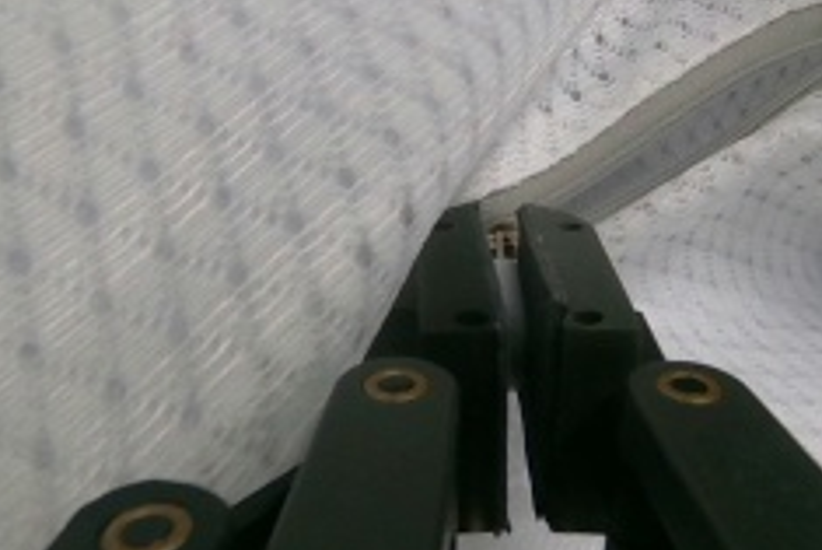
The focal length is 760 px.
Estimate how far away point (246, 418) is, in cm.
10.1
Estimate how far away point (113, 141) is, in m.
0.103
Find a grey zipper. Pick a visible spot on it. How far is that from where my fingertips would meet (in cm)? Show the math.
Where the fingertips would meet: pixel (481, 258), depth ≈ 10.8 cm
Grey zipper: pixel (778, 64), depth ≈ 12.6 cm
Forward = object depth - fingertip depth = 12.6 - 10.8 = 1.8 cm
Right of the fingertips ≈ 5.0 cm
Down from the fingertips ≈ -3.3 cm
Straight-line distance = √(forward² + right² + down²) = √(1.8² + 5.0² + (-3.3)²) = 6.3 cm
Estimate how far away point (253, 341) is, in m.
0.104
